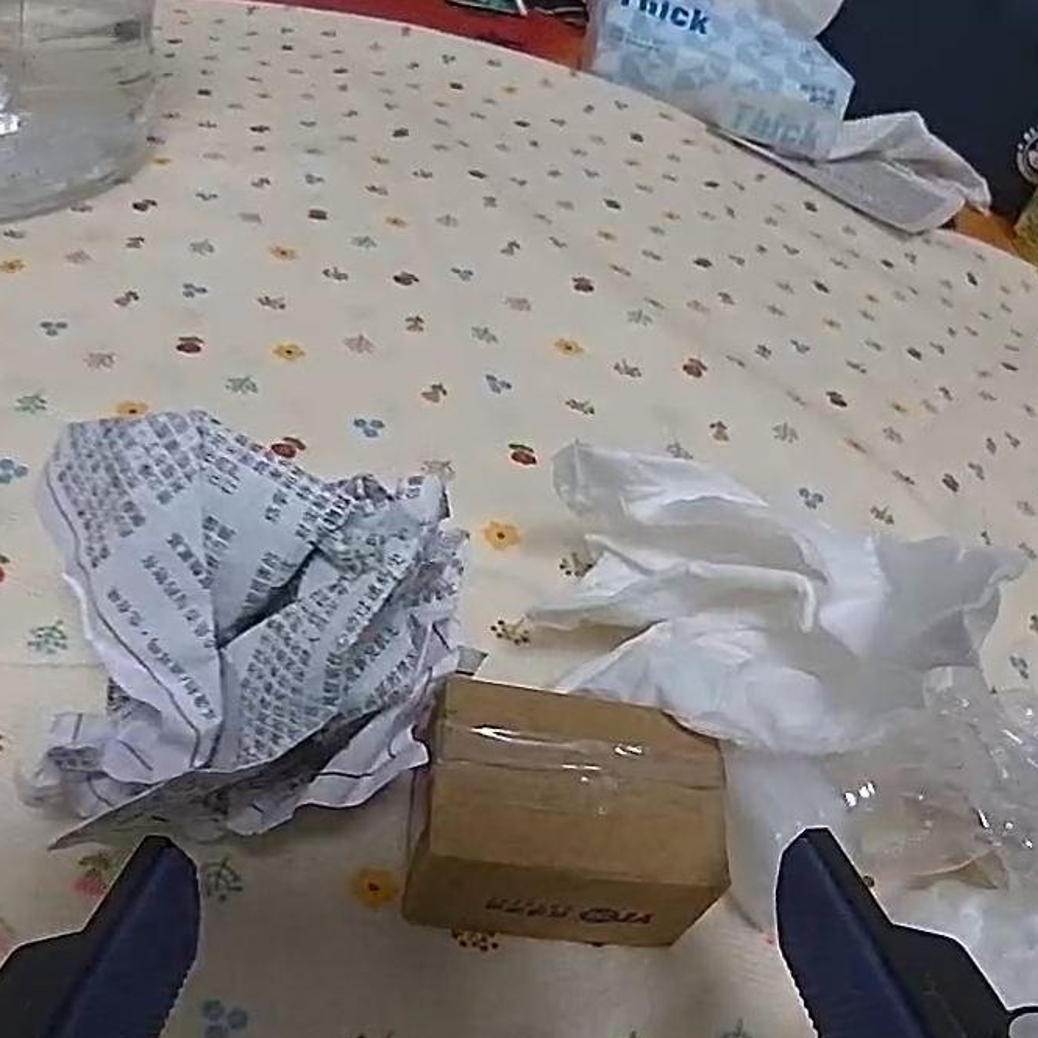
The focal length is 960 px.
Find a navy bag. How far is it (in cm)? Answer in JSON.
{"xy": [968, 7], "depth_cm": 46.1}
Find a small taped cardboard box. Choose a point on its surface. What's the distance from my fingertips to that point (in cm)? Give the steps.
Where the fingertips would meet: at (479, 847), depth ≈ 13.1 cm
Small taped cardboard box: at (562, 834), depth ≈ 13.5 cm
Ahead = object depth − fingertip depth = 13.5 − 13.1 = 0.4 cm
Right of the fingertips ≈ 1.2 cm
Down from the fingertips ≈ -0.1 cm
Straight-line distance = √(ahead² + right² + down²) = √(0.4² + 1.2² + (-0.1)²) = 1.3 cm
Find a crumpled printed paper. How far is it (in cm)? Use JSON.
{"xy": [250, 646], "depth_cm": 12.3}
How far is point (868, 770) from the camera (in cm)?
14.1
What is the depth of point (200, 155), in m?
0.312
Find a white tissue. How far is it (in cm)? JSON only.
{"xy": [781, 600], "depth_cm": 15.8}
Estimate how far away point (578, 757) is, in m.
0.144
